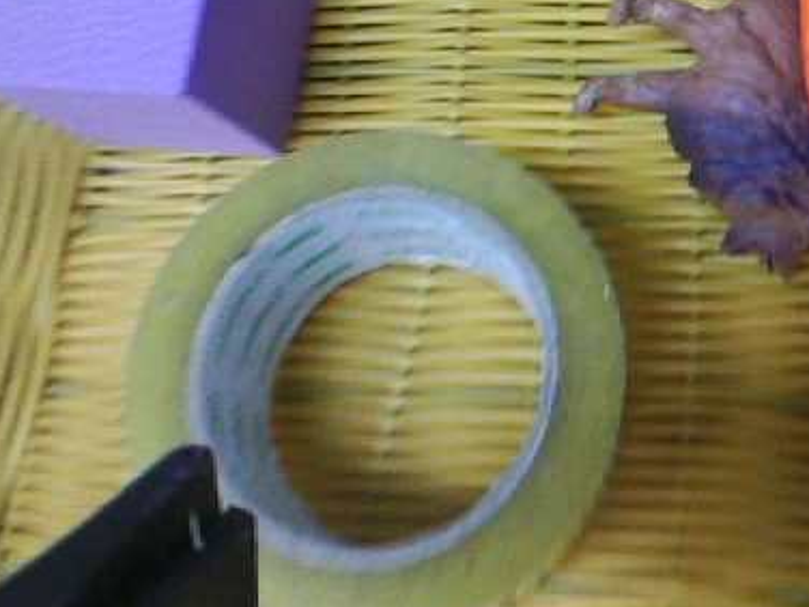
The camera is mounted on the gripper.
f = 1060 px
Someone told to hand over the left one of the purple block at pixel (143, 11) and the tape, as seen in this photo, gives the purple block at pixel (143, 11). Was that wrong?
No.
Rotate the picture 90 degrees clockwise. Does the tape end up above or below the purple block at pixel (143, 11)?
Below.
